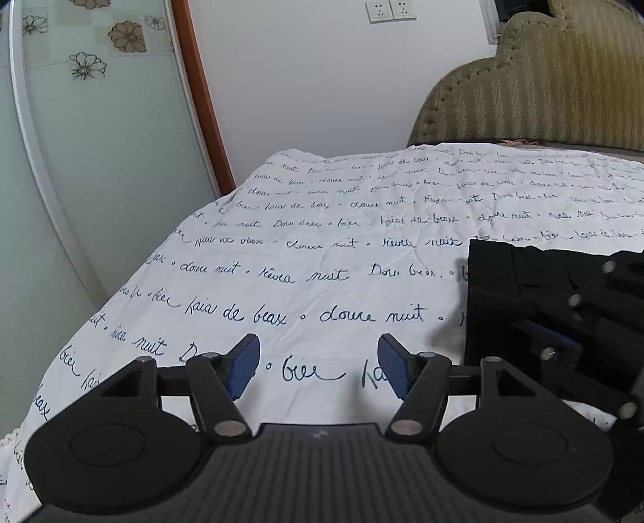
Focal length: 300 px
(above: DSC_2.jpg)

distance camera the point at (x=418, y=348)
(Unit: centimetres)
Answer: 22.7 centimetres
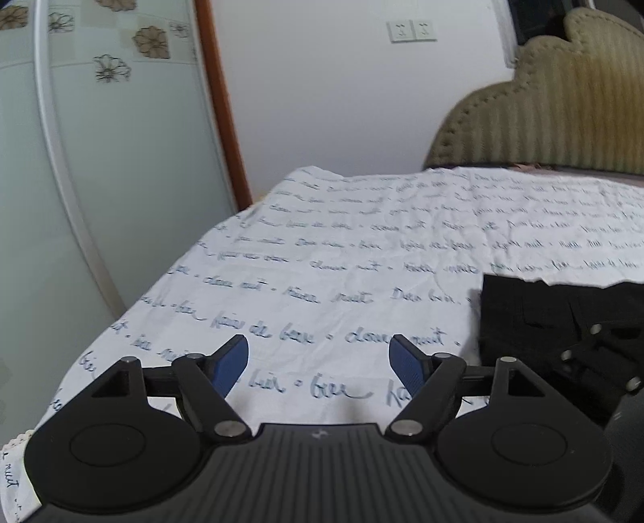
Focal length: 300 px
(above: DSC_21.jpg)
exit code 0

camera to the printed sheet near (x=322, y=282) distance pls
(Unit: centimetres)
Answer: 38.4 centimetres
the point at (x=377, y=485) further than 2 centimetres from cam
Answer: Yes
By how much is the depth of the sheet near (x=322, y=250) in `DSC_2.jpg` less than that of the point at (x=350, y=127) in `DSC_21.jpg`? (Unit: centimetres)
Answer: 67.7 centimetres
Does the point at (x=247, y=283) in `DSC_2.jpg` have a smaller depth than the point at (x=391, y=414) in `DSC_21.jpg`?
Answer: No
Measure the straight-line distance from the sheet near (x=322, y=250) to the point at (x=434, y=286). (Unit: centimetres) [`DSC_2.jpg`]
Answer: 15.4 centimetres
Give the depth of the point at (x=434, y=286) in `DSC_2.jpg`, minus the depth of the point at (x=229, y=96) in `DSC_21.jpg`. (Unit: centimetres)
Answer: -78.8 centimetres
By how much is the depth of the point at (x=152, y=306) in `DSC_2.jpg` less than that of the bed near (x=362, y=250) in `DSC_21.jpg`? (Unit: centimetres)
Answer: 11.6 centimetres
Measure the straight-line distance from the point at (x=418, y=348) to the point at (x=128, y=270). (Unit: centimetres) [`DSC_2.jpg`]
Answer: 80.7 centimetres
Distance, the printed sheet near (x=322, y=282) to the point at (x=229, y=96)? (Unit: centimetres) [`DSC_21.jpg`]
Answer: 107.8 centimetres
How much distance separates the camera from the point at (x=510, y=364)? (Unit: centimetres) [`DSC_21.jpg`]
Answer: 8.1 centimetres
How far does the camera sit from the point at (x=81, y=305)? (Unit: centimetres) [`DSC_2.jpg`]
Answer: 54.6 centimetres
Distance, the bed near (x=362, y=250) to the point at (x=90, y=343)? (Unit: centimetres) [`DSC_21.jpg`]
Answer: 64.2 centimetres
